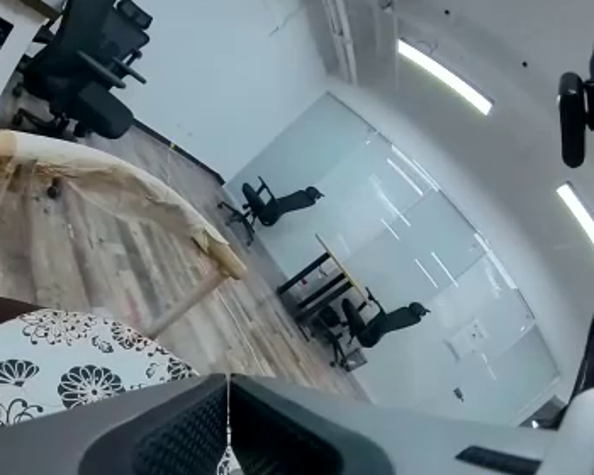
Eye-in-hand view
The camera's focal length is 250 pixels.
Query: Please report the distance between the lens and pixel (55, 355). (in m)
Result: 0.23 meters
Query: How much further from the lens than pixel (53, 374) is pixel (11, 206) (m)?
Result: 0.40 meters
Query: Which one is closer to the lens, pixel (450, 175) or pixel (250, 63), in this image?
Result: pixel (250, 63)
Query: How far is it from pixel (243, 70) over to pixel (450, 175) (m)?
Result: 3.02 meters
Query: I need to know: is pixel (243, 70) over 2 meters from the camera? Reply YES or NO.
Result: YES
Query: What's the camera's distance to pixel (155, 251) (m)?
Result: 1.34 meters
Query: Estimate how far pixel (53, 374) lies from pixel (155, 251) in the physical scene. (in m)
Result: 1.24 meters
